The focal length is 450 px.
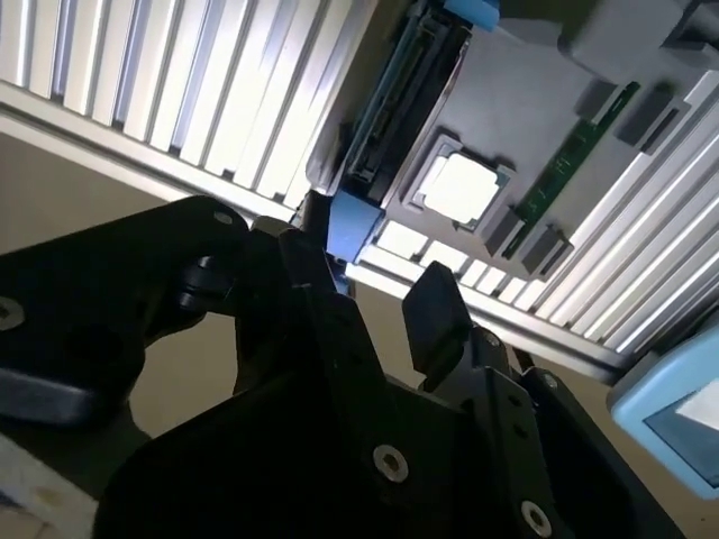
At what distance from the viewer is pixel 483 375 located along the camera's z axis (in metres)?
0.10

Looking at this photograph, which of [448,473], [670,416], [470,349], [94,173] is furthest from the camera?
[670,416]

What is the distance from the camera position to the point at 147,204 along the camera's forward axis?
345 mm

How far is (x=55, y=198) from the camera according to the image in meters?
0.34

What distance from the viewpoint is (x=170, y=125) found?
31.0 centimetres

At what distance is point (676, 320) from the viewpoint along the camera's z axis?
0.39m

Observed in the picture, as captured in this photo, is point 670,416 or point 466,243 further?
point 670,416

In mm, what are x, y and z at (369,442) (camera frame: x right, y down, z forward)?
(2, 26, 67)

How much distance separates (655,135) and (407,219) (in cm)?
17.0

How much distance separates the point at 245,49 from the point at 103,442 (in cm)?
27.8

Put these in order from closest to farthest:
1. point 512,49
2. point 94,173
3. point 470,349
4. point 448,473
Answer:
point 448,473
point 470,349
point 512,49
point 94,173

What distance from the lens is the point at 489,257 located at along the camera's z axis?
1.154ft

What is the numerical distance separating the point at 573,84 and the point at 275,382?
0.934ft

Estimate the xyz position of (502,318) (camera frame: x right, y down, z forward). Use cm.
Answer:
(12.9, 4.5, 39.7)

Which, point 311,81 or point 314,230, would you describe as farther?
point 311,81

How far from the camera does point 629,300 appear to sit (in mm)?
377

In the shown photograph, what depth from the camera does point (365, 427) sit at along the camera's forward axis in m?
0.07

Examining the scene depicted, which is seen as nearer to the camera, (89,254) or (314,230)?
(89,254)

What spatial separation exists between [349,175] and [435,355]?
74 millimetres

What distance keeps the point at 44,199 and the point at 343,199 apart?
0.30 m

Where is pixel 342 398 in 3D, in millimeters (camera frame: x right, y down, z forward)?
(-3, 21, 72)

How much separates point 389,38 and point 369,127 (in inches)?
5.30

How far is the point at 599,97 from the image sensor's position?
0.895ft
